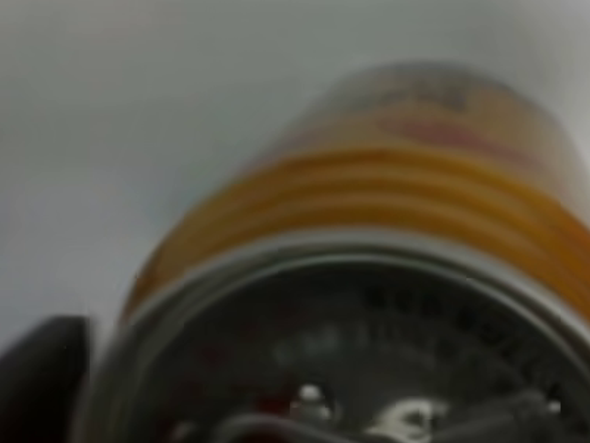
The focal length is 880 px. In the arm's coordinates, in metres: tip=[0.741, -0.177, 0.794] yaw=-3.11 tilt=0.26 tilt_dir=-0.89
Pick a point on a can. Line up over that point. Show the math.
Can: pixel (364, 255)
Spot straight below the gripper: (435, 279)
Offset right in the image ≈ 0.001 m
Offset up in the image ≈ 0.030 m
Image right, in the arm's axes = (cos(yaw), sin(yaw)) = (cos(-3.11), sin(-3.11)) = (-1.000, -0.032)
Image up, in the arm's axes = (-sin(yaw), cos(yaw)) = (0.032, -1.000)
Move = offset right * image right + offset up * image up = 0.001 * (-1.000, -0.032) + 0.030 * (0.032, -1.000) = (0.000, -0.030) m
New position = tip + move = (0.741, -0.177) + (0.000, -0.030) = (0.741, -0.207) m
Length of the move = sqrt(0.000^2 + (-0.030)^2) = 0.030 m
Lined up to begin with (within 0.02 m)? 0.030 >= 0.02, so no
